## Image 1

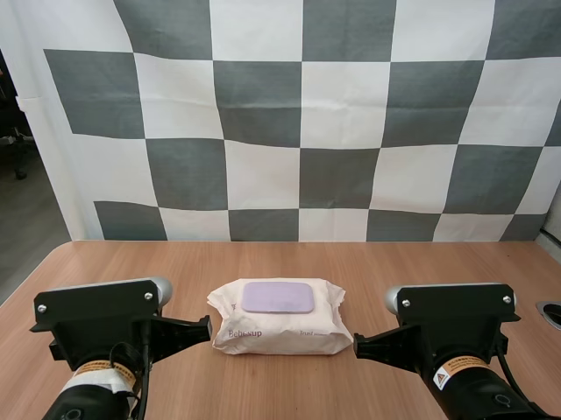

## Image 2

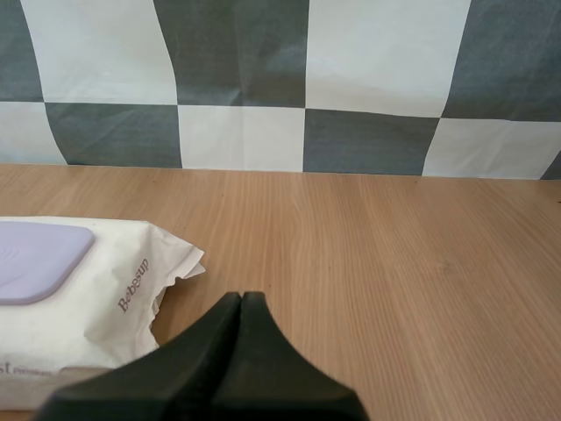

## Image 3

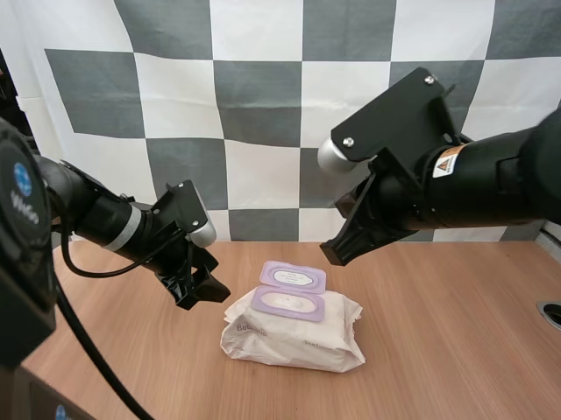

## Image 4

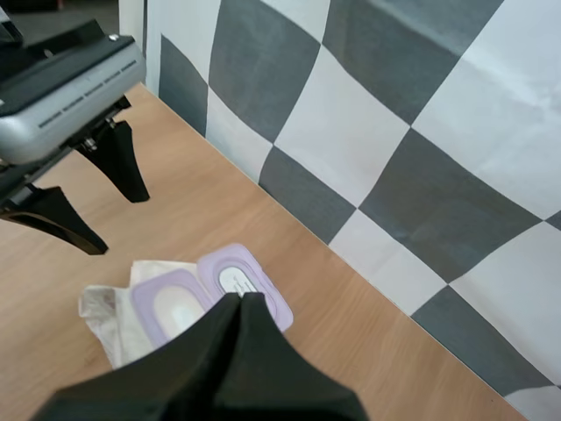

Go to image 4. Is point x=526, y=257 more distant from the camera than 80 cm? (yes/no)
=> no
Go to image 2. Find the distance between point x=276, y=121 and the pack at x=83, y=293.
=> 29.8 cm
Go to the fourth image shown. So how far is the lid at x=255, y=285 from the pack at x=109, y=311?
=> 14.3 cm
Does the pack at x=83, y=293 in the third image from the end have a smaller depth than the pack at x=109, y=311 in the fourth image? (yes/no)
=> yes
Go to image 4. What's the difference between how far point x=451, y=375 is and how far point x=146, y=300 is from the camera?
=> 13.8 cm
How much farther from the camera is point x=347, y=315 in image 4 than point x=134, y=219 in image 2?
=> 10.8 cm
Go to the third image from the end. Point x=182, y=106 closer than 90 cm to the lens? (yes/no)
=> yes
